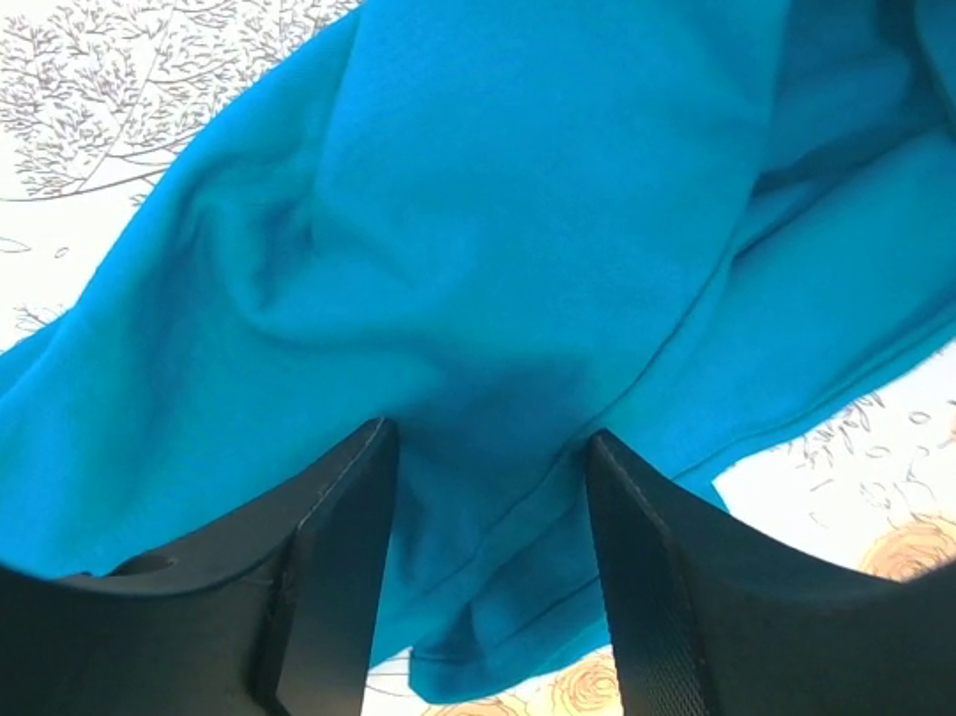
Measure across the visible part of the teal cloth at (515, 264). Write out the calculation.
Actual size ≈ 14.2 cm
Endpoints: (324, 31), (705, 495)
Apparent size = √((705 − 324)² + (495 − 31)²) = 600 px
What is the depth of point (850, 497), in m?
0.205
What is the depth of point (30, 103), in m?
0.151
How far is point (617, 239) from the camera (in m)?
0.145
